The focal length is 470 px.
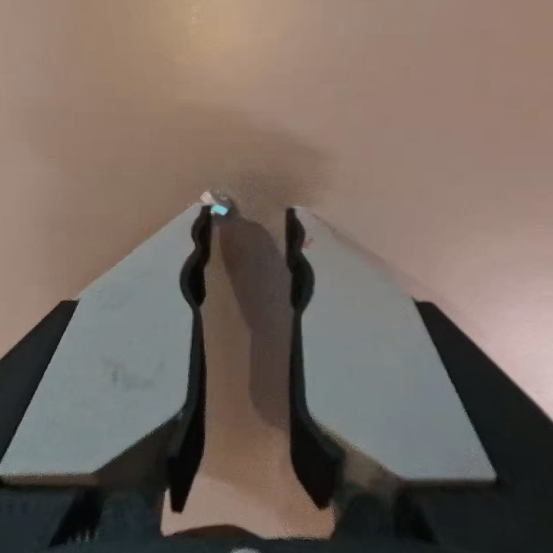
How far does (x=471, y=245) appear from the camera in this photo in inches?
6.04

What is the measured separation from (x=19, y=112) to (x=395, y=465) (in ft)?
0.56

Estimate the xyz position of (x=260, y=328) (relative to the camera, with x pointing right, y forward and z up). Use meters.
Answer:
(-0.006, 0.173, -0.018)

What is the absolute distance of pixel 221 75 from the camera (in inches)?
5.90

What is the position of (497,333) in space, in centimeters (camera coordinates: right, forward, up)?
(7.2, 16.0, -1.8)

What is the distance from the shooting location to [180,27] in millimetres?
147

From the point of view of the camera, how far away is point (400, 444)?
70 mm

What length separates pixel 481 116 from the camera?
0.14 metres

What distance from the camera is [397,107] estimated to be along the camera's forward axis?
0.475 feet

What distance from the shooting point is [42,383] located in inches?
2.97

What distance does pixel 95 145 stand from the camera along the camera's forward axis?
6.41 inches

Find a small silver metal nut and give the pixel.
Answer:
(217, 202)

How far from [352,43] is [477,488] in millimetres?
126
